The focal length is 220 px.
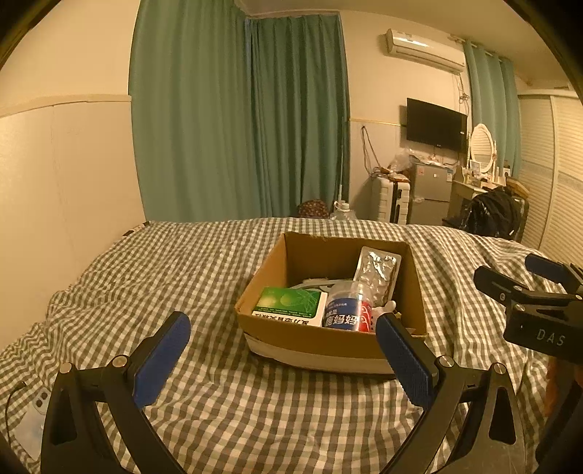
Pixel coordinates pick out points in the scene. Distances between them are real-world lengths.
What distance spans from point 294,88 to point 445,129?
1.542m

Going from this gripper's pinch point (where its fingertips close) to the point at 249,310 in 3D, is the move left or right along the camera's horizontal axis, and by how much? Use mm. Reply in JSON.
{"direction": "left", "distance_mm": 42}

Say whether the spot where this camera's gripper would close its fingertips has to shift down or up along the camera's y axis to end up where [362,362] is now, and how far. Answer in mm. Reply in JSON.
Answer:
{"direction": "down", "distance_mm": 95}

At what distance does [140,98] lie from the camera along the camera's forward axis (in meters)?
0.583

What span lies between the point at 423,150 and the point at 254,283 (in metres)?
2.236

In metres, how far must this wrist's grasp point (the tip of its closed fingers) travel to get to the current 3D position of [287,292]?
0.168

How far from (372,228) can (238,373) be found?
464mm

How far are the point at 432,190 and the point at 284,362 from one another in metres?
1.912

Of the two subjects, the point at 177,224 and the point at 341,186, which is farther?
the point at 341,186

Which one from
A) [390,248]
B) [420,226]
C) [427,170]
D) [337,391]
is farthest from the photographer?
[427,170]

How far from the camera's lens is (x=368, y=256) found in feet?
1.158

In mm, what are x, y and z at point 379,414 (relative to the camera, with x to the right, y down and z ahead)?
(111, 191, 189)

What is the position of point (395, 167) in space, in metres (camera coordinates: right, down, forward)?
(0.995, -0.722, 1.731)

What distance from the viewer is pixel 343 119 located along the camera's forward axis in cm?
185.1

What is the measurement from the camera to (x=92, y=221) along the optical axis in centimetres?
44.3

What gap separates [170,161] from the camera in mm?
891

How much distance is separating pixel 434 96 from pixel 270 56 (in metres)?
1.695

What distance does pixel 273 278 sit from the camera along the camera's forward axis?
34.4 centimetres

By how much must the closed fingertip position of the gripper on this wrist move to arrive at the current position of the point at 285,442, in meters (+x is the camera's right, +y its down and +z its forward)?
(0.002, 0.174, 0.046)

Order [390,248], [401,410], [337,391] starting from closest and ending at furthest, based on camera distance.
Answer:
[401,410], [337,391], [390,248]

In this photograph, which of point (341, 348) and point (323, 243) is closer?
point (341, 348)

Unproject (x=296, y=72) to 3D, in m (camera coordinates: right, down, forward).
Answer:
(0.128, -1.746, 1.709)

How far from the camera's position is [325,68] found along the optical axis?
5.369 ft

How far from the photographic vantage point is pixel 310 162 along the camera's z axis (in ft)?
7.009

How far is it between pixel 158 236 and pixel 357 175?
6.278ft

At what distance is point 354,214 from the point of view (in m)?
1.648

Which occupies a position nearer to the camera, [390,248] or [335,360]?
[335,360]
